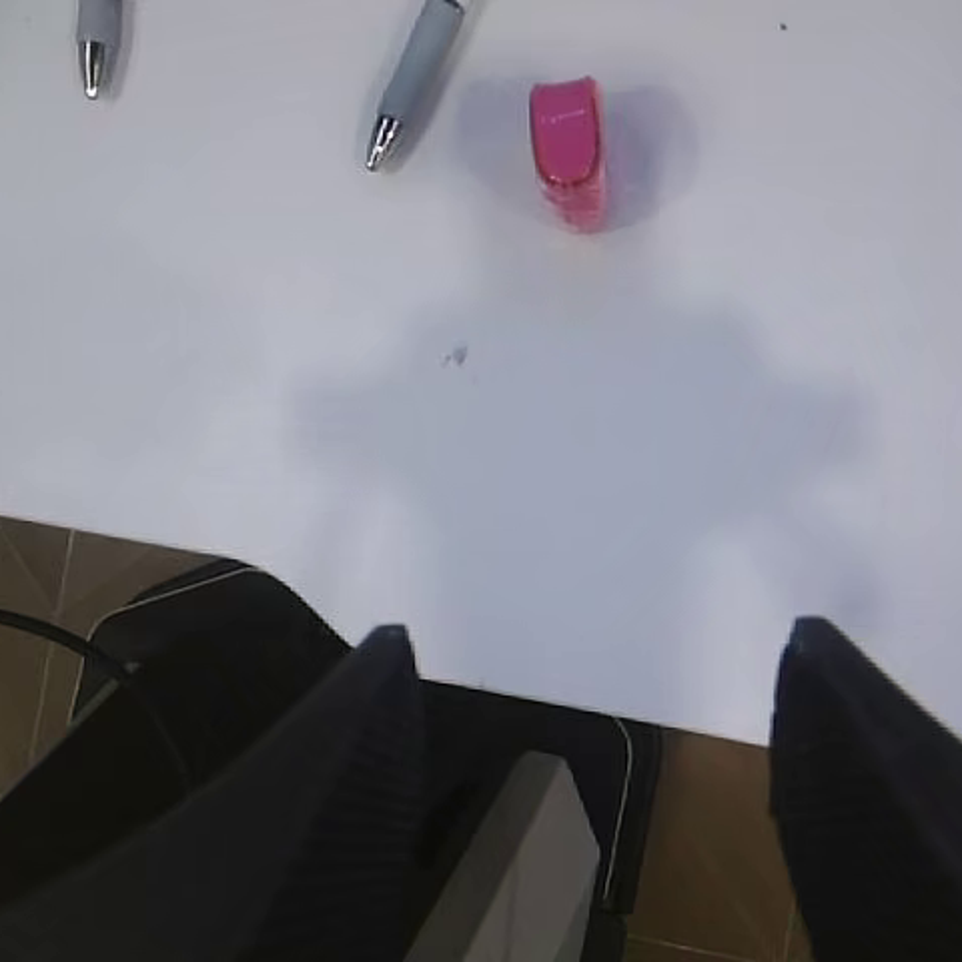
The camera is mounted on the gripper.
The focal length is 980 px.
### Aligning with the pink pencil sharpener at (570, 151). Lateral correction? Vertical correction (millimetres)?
left by 2 / up by 35

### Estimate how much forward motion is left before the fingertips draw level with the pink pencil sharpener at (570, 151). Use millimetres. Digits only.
171

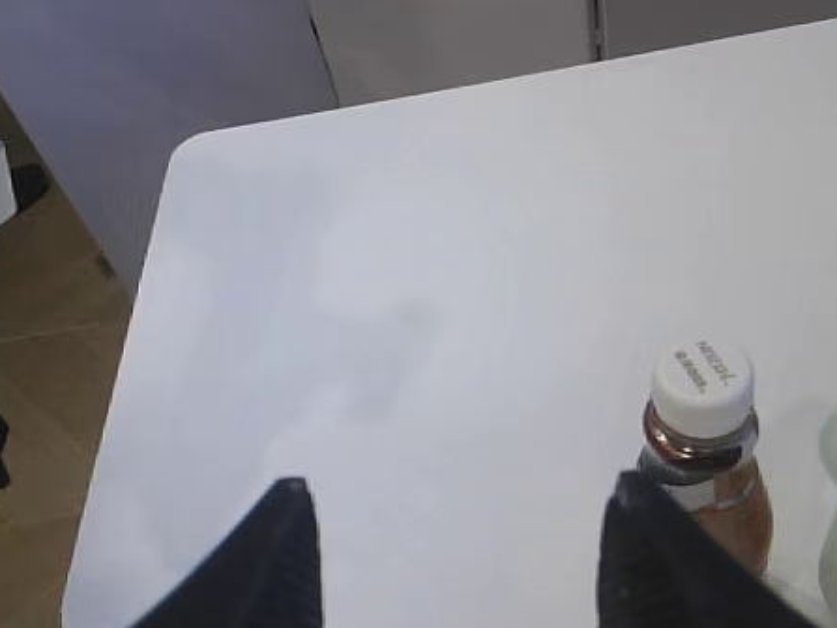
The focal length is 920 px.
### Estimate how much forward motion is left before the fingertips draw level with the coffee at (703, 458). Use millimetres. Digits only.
155

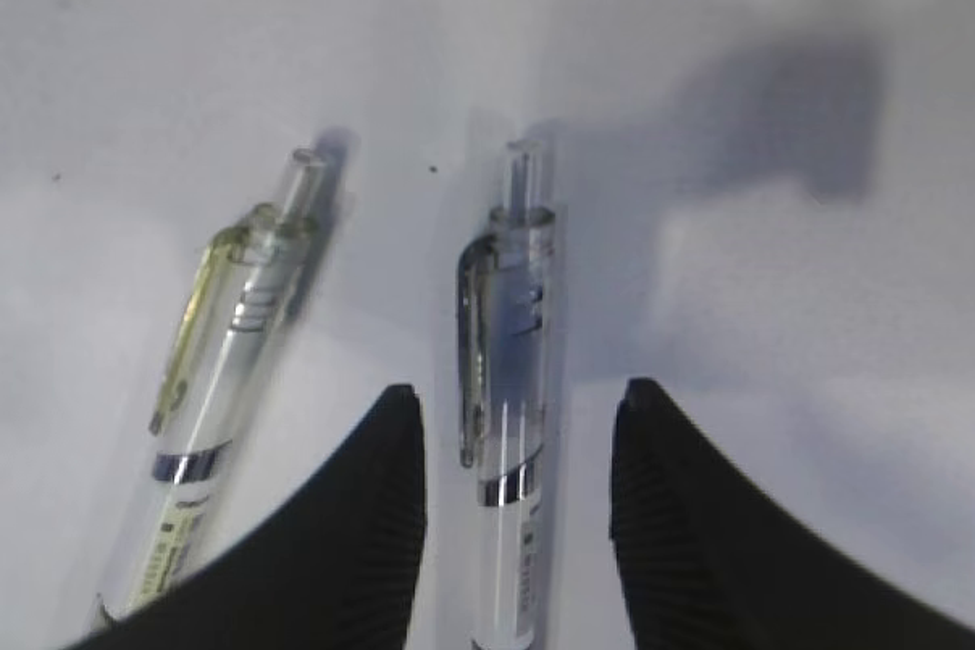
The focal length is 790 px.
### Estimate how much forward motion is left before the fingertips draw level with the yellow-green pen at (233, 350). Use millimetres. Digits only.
13

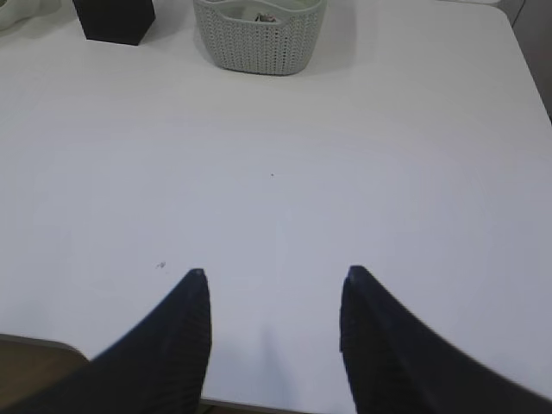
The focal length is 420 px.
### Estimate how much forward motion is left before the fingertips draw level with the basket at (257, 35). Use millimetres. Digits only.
404

